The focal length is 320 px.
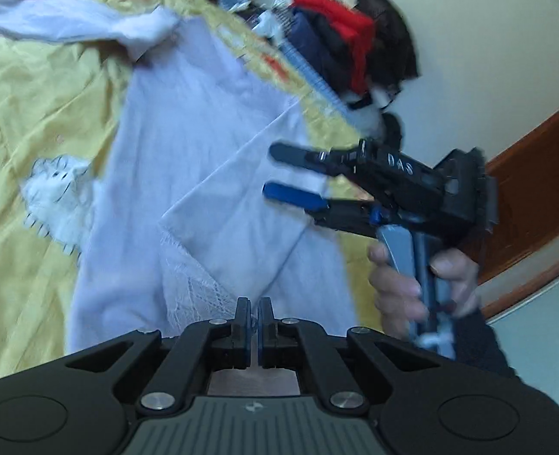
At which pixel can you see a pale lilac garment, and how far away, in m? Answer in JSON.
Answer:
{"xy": [193, 122], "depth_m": 0.290}

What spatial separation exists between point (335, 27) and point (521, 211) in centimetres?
195.5

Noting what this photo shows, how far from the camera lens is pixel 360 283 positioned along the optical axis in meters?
0.406

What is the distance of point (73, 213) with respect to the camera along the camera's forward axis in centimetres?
15.5

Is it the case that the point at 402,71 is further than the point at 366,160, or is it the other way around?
the point at 402,71

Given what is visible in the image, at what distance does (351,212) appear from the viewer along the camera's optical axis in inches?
11.49

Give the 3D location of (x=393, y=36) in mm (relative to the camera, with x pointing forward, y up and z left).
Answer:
(1564, 1102, -682)

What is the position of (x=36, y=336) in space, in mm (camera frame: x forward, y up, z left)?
(110, -50, 109)

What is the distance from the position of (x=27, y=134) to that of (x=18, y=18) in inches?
5.85

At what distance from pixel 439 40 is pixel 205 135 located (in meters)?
2.315

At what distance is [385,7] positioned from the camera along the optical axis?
5.095ft

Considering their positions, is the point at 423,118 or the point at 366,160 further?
the point at 423,118

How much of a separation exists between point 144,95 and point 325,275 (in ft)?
0.827

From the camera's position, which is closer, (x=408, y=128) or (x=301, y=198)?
(x=301, y=198)

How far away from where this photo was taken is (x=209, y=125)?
0.309 m

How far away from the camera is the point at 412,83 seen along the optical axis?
2.030 meters

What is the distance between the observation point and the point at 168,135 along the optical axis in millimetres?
251

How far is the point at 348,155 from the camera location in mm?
224
